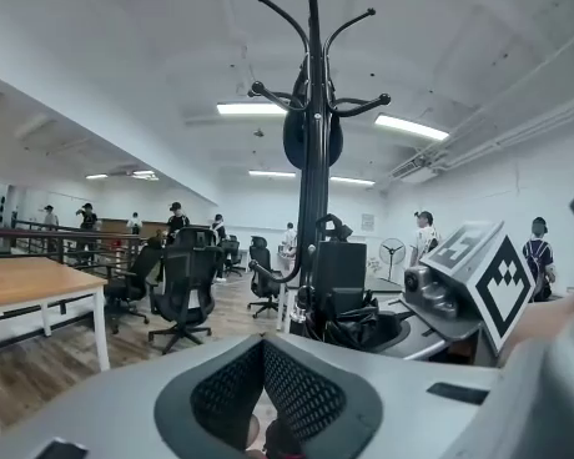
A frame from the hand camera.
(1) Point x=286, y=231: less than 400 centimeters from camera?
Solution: no
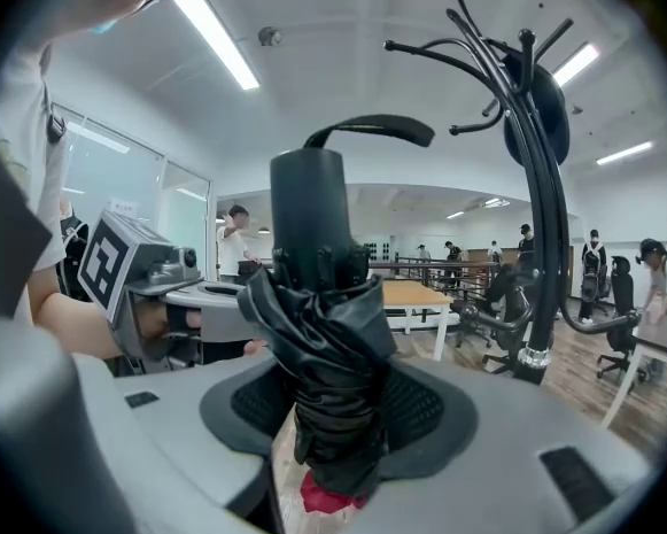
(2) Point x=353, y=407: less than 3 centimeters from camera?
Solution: no
